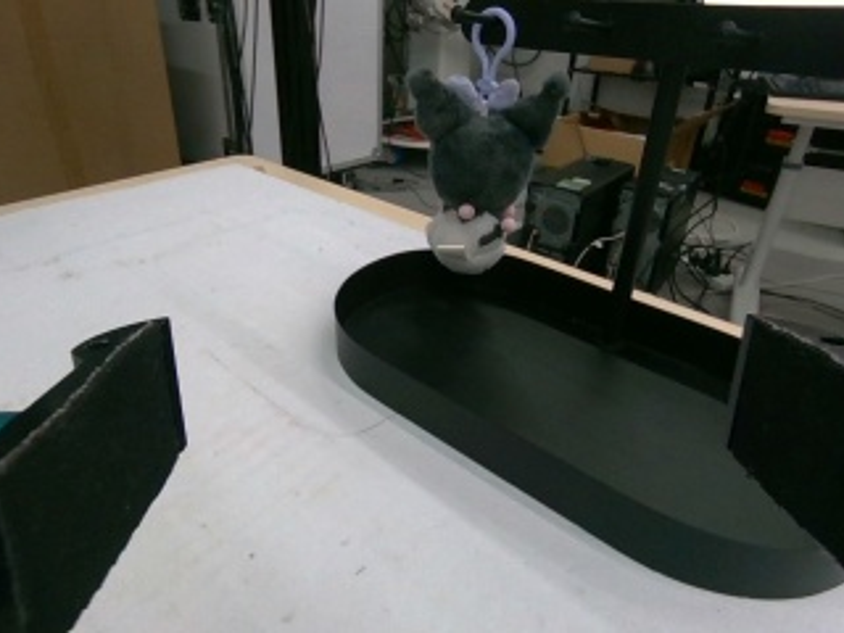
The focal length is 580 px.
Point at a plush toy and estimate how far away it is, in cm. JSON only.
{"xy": [486, 130], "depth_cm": 33.2}
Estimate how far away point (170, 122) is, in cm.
205.6
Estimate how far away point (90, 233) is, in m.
0.517
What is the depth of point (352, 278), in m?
0.380
